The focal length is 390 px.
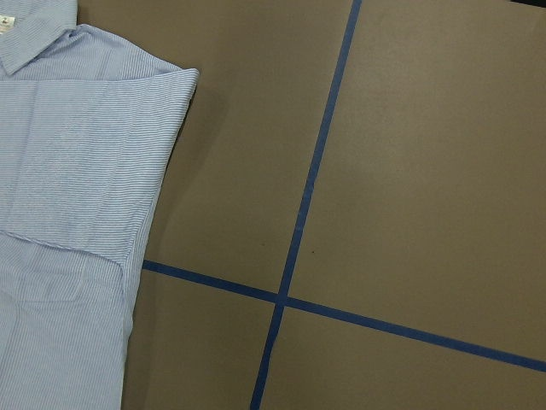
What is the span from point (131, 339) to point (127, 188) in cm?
16.1

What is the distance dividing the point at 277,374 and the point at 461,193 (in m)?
0.273

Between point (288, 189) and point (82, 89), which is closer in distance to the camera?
point (288, 189)

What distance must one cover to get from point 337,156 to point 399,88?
4.27 inches

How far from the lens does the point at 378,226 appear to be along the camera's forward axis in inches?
16.73

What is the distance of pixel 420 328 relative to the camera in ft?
1.331

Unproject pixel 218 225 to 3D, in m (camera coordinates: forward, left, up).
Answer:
(0.432, 0.060, -0.024)

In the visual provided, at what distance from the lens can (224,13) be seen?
0.477m

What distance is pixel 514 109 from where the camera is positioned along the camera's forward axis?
1.451ft

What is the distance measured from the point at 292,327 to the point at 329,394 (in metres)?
0.075

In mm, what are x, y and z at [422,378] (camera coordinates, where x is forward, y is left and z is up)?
(397, -150, -176)

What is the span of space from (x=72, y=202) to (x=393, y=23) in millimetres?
423

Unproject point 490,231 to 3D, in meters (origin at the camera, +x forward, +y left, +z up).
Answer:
(0.420, -0.231, -0.029)

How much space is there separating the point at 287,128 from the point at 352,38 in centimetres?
13.6

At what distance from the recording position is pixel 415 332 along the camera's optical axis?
1.329 feet

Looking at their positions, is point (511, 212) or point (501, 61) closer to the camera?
point (511, 212)

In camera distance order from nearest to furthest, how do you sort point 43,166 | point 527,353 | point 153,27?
point 527,353 < point 43,166 < point 153,27

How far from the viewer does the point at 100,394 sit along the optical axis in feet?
1.322

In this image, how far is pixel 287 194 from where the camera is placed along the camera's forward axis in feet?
1.426

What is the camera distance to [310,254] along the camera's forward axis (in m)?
0.422

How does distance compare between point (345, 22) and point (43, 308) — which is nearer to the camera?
point (43, 308)

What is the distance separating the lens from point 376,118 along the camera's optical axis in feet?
1.464

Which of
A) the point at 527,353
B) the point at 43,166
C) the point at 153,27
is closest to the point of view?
the point at 527,353
